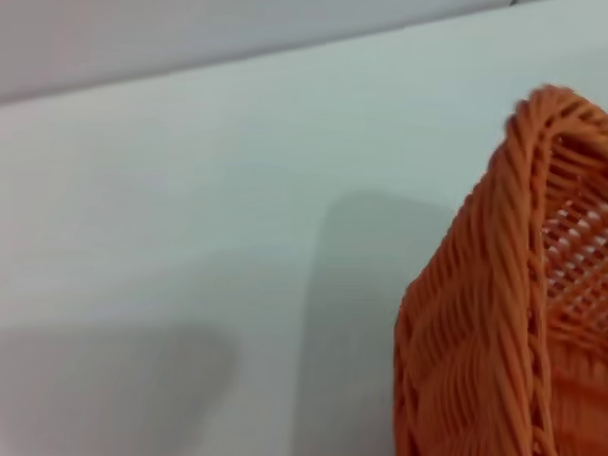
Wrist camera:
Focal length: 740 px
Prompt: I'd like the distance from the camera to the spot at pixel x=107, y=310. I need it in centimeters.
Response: 34.9

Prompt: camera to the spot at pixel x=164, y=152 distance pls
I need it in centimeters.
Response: 39.9

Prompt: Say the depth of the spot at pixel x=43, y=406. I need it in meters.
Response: 0.321

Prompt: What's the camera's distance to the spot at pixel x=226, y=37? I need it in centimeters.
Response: 41.8

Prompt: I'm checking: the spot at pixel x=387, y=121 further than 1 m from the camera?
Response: no

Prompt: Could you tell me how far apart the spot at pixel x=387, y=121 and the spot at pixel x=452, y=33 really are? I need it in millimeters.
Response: 93

